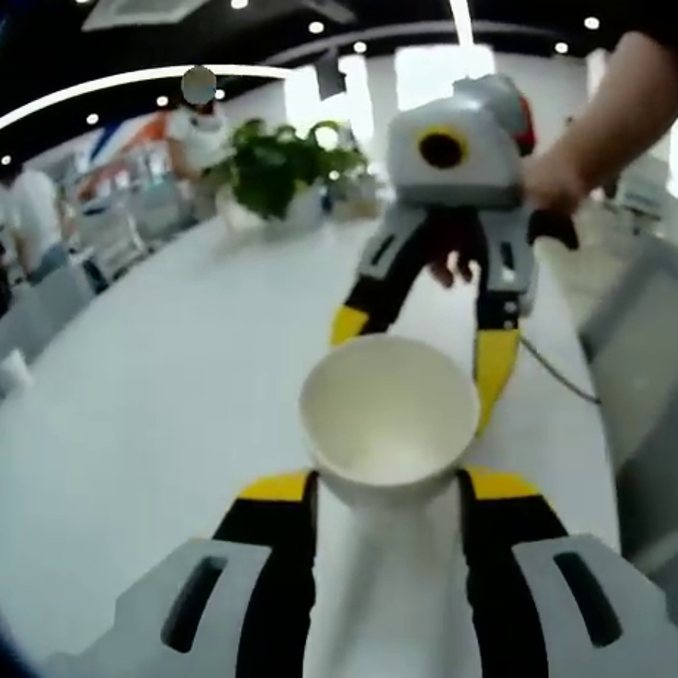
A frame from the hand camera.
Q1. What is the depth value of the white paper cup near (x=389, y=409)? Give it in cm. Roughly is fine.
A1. Around 14cm.

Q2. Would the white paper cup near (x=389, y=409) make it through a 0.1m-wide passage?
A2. yes

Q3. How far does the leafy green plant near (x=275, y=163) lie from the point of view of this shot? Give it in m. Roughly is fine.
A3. Around 0.58m.

